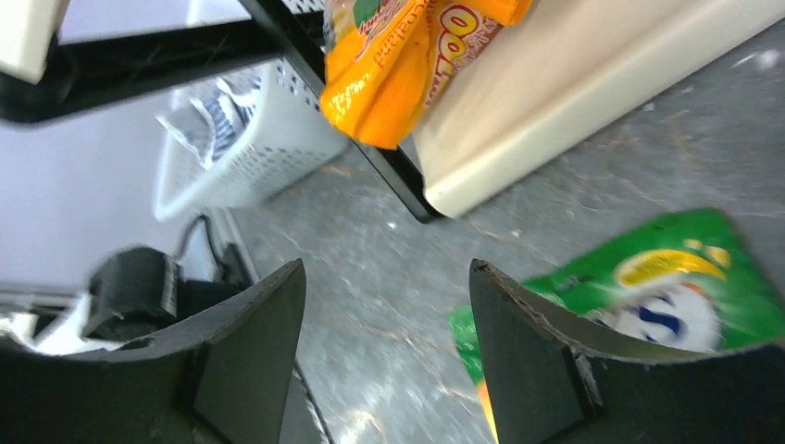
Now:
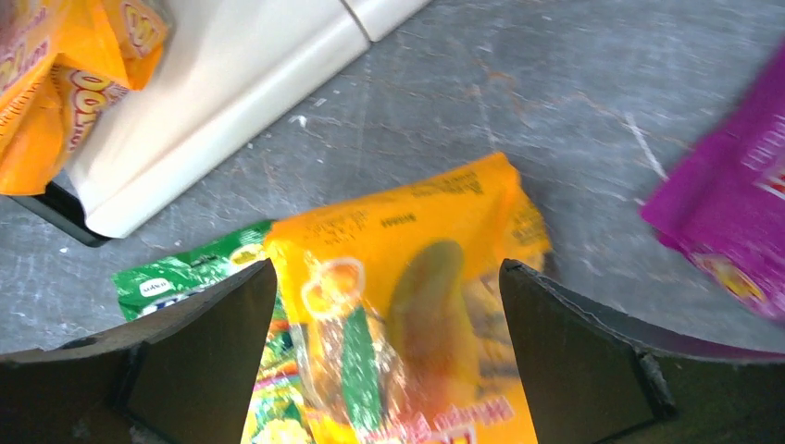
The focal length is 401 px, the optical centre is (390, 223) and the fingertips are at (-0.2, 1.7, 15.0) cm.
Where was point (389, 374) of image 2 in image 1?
out of view
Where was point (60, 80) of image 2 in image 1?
[432, 19]
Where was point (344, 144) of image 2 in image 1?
out of view
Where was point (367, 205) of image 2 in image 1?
out of view
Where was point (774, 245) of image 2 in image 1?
out of view
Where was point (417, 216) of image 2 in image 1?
out of view
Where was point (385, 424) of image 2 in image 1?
out of view
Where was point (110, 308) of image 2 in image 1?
[424, 295]
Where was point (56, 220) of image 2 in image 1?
[400, 186]
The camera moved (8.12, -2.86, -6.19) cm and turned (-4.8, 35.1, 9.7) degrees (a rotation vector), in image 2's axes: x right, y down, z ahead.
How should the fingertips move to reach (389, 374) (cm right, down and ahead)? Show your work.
In image 1: out of view, so can't triangulate
Depth by eye ≈ 17.3 cm
Right of the camera = (x - centre x) * depth / focal length = (389 - 390) * 17.3 / 401 = 0.0 cm
Down from the camera = (y - centre y) * depth / focal length = (374 - 223) * 17.3 / 401 = 6.5 cm
From the fingertips = (right, down, depth) - fingertips = (0.0, 6.5, 17.3) - (-0.2, 1.7, 15.0) = (0.2, 4.8, 2.3) cm
Is that point where the fingertips would close? no
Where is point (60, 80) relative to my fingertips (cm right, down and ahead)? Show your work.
In image 1: (432, 19)
Lens distortion: small
With the camera's turn undone = (432, 19) rotated by (4.8, -35.1, -9.7) degrees = (112, -48)
Shift in y = -48 - 80 = -128 px
Pixels from centre = -48 - 223 = -271 px
Depth = (focal length * move down - pixels from centre * move ahead) / shift = (401 * (-2.86) - (-271) * (-6.19)) / (-128) = (-1146.86 - 1677.49) / (-128) = -2824.35 / (-128) = 22.1 cm
Right of the camera ≈ -18.4 cm
Down from the camera ≈ -8.0 cm
From the fingertips = (right, down, depth) - fingertips = (-18.4, -8.0, 22.1) - (-0.2, 1.7, 15.0) = (-18.2, -9.7, 7.1) cm
Is that point where the fingertips would close? no
